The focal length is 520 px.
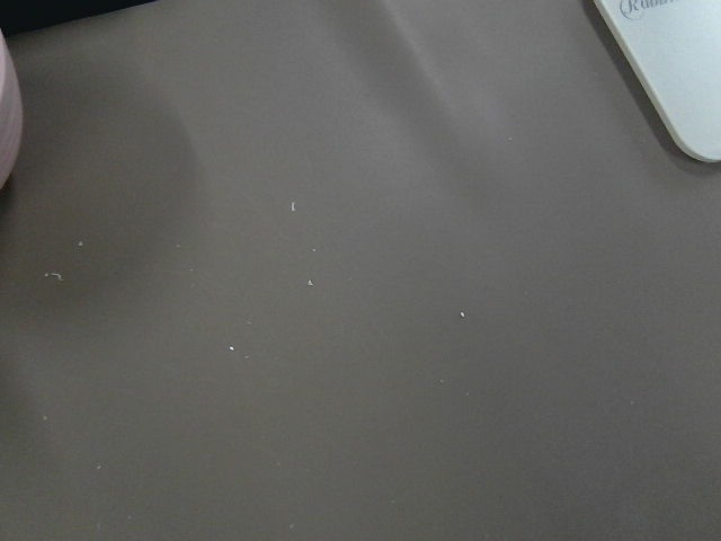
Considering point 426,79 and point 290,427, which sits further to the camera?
point 426,79

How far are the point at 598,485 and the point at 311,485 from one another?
7.92 inches

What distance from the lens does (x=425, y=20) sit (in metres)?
0.455

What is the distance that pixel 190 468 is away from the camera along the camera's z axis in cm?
32.8

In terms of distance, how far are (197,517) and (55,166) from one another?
256mm

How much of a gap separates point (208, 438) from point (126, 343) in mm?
82

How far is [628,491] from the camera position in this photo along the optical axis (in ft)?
1.211

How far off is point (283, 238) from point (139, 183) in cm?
10.9

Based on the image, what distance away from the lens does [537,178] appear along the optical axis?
0.429 metres

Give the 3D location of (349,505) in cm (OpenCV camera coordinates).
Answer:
(-0.7, 14.9, 33.7)

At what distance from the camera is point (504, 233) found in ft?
1.344

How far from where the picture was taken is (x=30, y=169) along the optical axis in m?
0.363

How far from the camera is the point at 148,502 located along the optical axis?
0.319 m

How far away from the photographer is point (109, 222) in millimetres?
362

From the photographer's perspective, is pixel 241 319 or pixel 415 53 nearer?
pixel 241 319

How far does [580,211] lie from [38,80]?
16.78 inches

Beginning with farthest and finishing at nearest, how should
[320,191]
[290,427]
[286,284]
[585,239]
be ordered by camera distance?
1. [585,239]
2. [320,191]
3. [286,284]
4. [290,427]

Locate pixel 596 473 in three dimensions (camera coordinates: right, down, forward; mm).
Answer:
(166, 141, 369)

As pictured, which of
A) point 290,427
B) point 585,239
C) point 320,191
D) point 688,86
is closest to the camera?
point 290,427

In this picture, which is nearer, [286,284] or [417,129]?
[286,284]

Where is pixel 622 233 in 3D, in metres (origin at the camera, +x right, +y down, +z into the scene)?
(0.213, -0.032, 0.428)

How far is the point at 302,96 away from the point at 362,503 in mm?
302

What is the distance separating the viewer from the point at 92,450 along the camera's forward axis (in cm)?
32.2
